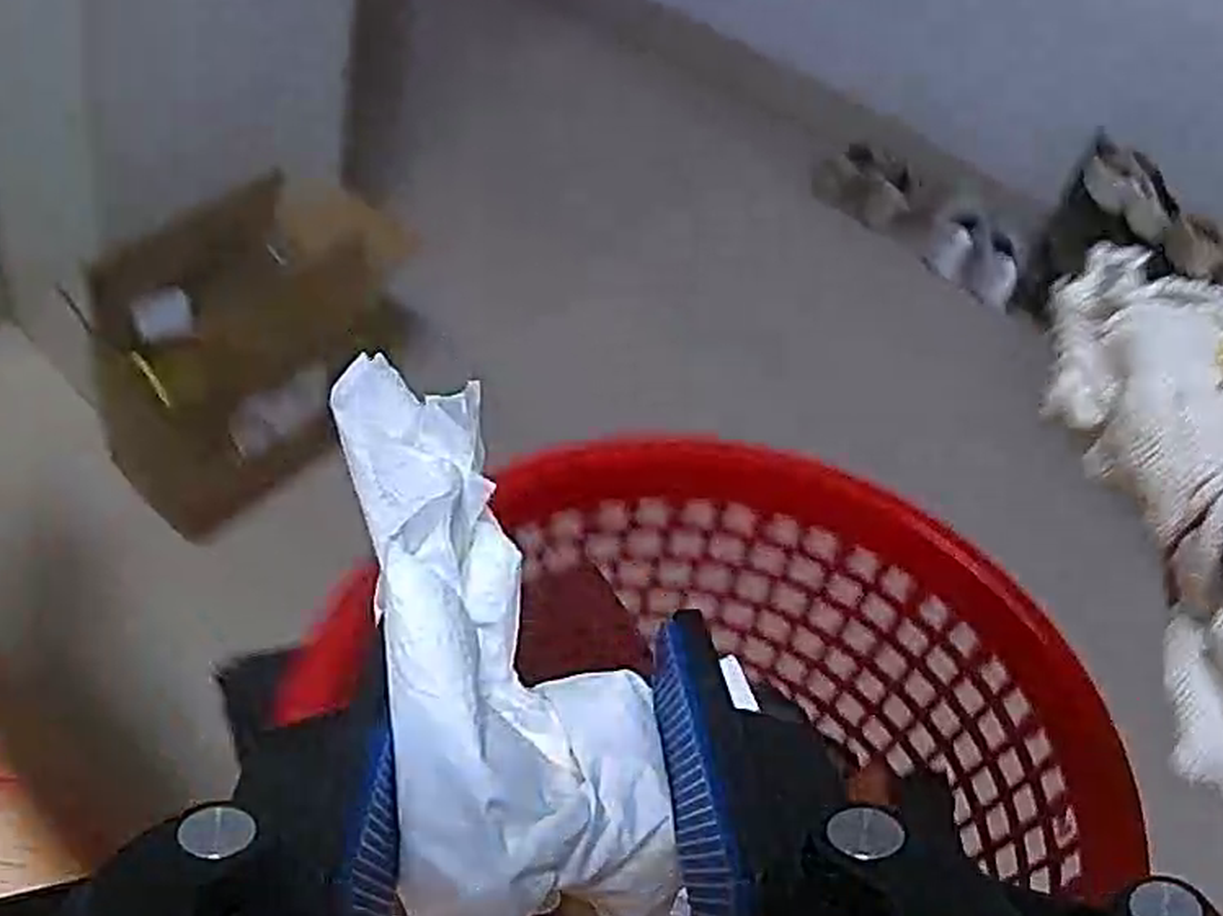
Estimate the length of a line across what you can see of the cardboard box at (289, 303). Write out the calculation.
Actual size ~ 36.6 cm
Edge pixels: (107, 429), (400, 228)
Size in pixels = sqrt((400 - 107)**2 + (429 - 228)**2) = 355 px
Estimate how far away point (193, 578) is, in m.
0.970
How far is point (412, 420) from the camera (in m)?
0.128
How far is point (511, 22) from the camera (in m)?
1.989
